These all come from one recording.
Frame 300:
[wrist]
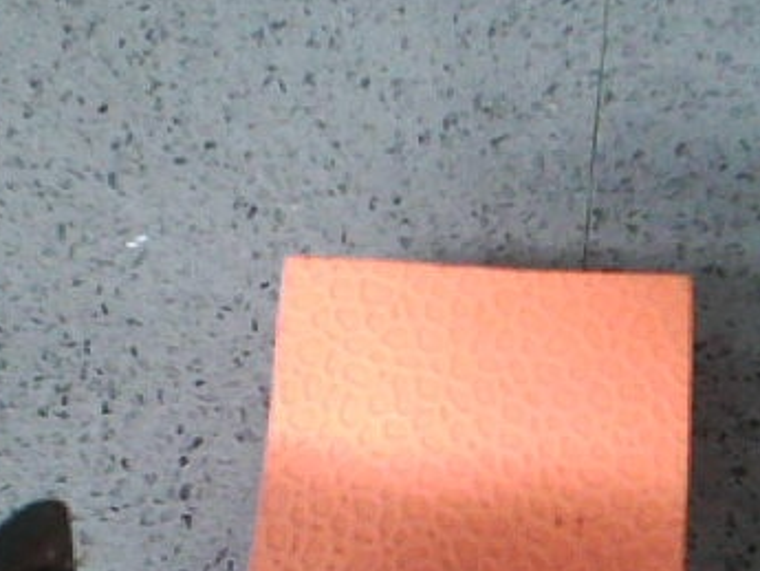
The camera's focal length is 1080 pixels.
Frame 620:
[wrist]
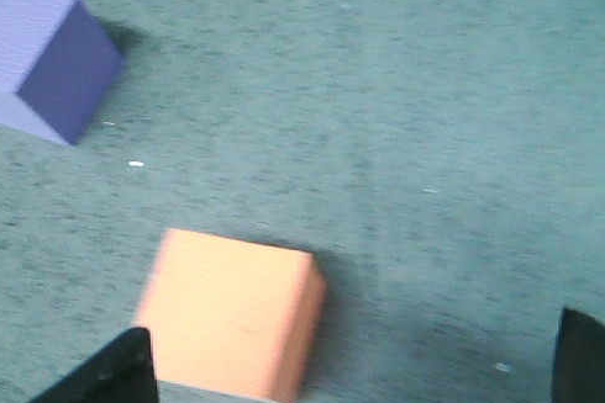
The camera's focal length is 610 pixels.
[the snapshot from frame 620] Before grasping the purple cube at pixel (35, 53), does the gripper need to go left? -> yes
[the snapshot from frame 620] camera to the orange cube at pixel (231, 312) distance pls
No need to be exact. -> approximately 9 inches
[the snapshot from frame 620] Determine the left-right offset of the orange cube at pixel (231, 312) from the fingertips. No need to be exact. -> 2 inches left
